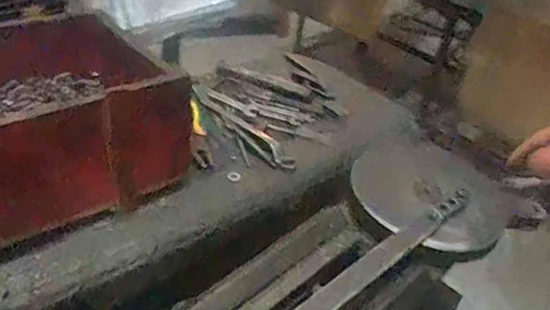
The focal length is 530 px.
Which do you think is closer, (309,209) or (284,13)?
(309,209)

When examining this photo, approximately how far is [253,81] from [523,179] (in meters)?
0.450

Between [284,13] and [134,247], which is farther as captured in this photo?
[284,13]

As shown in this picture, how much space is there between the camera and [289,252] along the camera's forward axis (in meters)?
0.613

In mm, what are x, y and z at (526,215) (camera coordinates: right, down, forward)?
(316, 76, 679)

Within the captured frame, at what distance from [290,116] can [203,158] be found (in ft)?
0.608

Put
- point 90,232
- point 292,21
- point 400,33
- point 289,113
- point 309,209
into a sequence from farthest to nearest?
point 292,21
point 289,113
point 400,33
point 309,209
point 90,232

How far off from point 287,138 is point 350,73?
0.838ft

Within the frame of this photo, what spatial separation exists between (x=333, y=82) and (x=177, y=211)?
42.6cm

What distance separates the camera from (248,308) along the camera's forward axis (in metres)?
0.547

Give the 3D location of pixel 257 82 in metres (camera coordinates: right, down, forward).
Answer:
(-0.030, -0.124, 0.898)

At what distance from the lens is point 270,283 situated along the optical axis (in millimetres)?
571

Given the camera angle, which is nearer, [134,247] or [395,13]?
[134,247]

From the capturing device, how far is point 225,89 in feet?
2.951

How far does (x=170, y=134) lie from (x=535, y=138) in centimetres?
45.1

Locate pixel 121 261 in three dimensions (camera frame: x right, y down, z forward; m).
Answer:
(-0.174, 0.121, 0.593)

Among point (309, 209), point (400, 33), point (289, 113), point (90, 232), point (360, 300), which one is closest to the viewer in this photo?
point (360, 300)

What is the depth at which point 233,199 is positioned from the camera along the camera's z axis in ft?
2.282

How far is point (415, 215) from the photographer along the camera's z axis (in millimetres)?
631

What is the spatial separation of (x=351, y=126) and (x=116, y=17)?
1.359 feet

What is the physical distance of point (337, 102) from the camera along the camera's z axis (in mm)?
907

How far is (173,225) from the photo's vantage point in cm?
64.2

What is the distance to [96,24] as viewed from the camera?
79.2 centimetres
